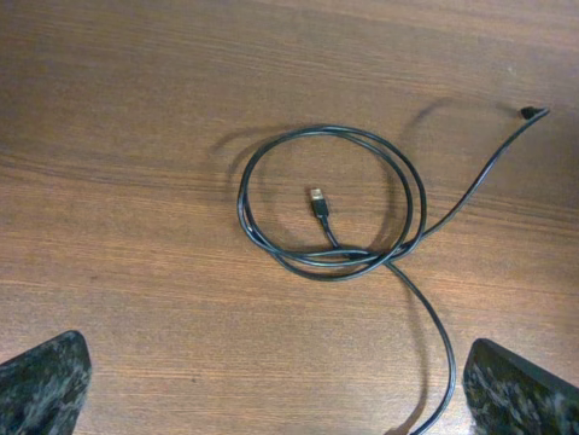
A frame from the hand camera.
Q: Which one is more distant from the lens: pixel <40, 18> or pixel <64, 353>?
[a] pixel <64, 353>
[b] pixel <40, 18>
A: [b]
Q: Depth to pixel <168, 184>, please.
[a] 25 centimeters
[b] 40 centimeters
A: [b]
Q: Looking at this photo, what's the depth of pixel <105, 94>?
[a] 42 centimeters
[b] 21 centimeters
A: [a]
